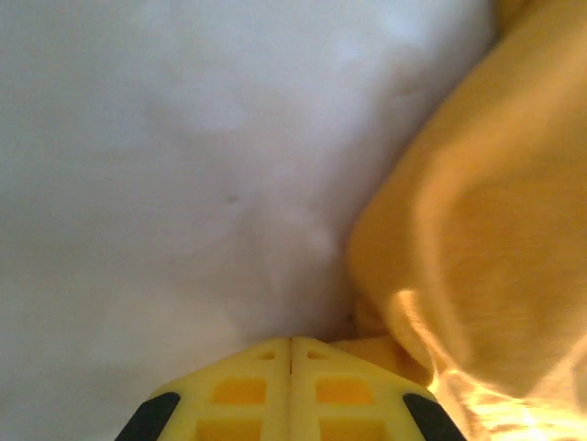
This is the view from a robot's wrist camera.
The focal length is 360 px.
Query: How far off is the orange t-shirt at column 486, row 230 from whoever took this picture in centimeters? Format: JSON
Result: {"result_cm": 8.9}
Query: Depth of point column 201, row 315 from the viewer in centimeters? Format: JSON
Result: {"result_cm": 8.7}
Query: depth of point column 532, row 230
Use centimeters. Format: JSON
Result: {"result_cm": 8.6}
Query: How far is point column 515, row 203 from me, looking through this camera in centimeters? Format: JSON
Result: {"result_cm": 8.7}
Query: From the viewpoint of this shot, is point column 454, row 155 under 20 centimeters away? Format: JSON
Result: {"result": true}
